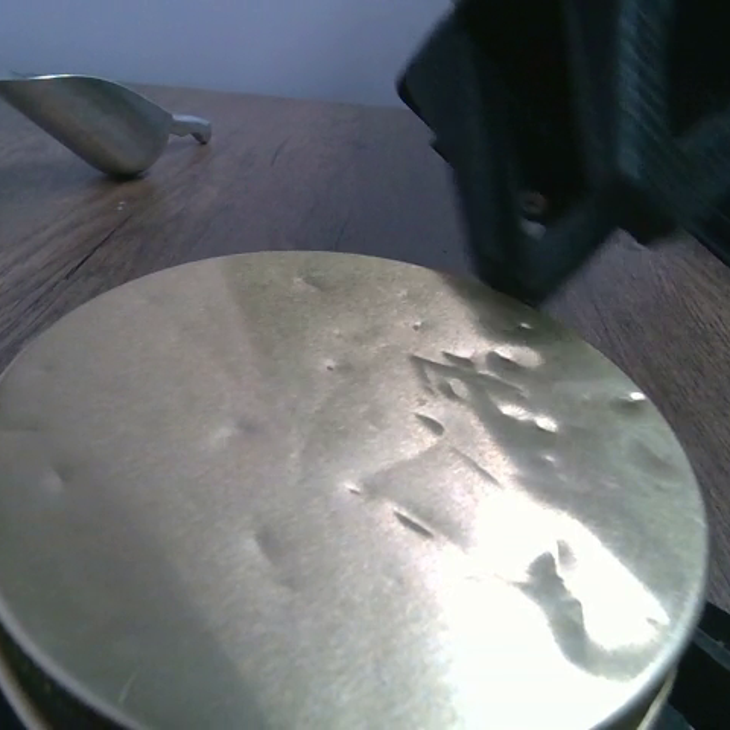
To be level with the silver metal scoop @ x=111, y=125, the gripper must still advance 10 inches.
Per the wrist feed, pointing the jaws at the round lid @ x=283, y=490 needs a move up.
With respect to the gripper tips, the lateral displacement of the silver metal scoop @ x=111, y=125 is 4 inches to the left.
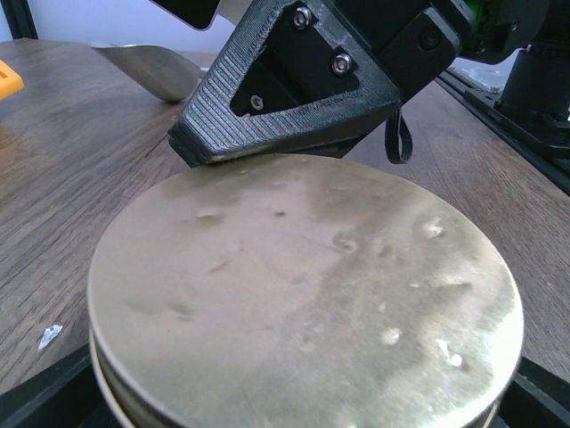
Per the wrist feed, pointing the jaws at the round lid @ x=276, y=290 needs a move up.
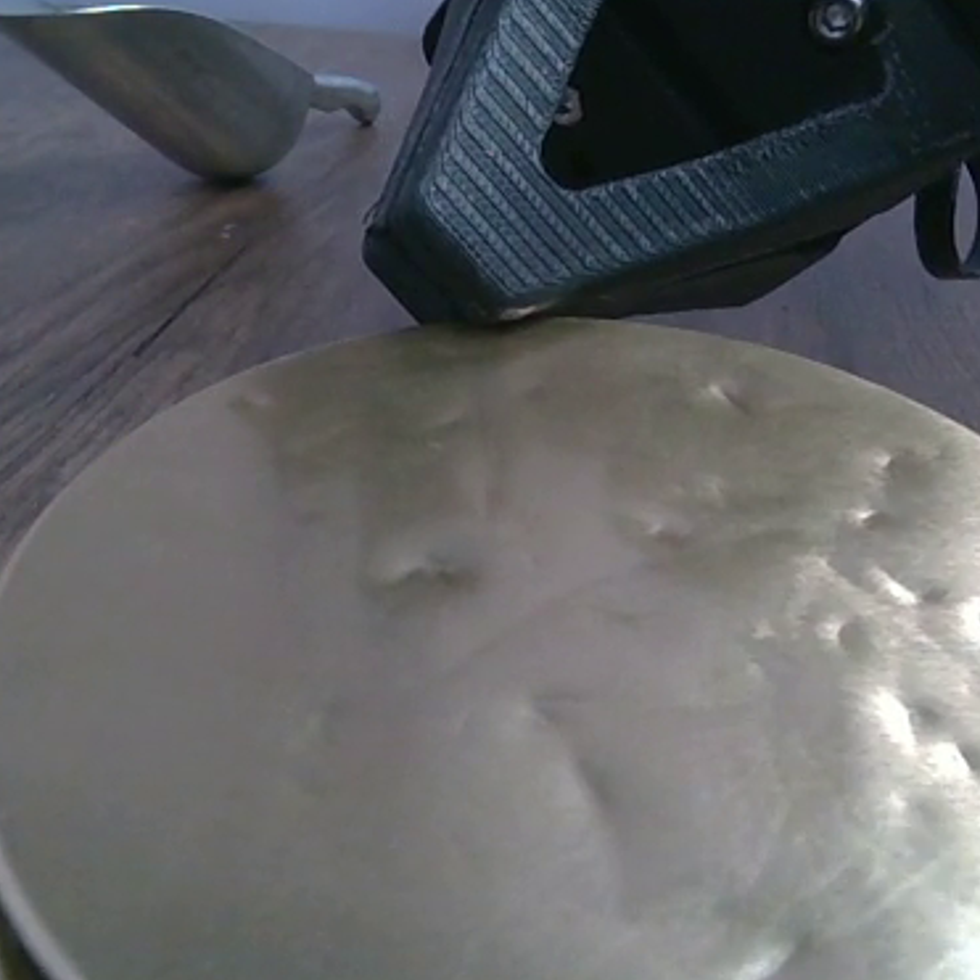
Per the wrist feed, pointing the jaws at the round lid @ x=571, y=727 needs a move up.
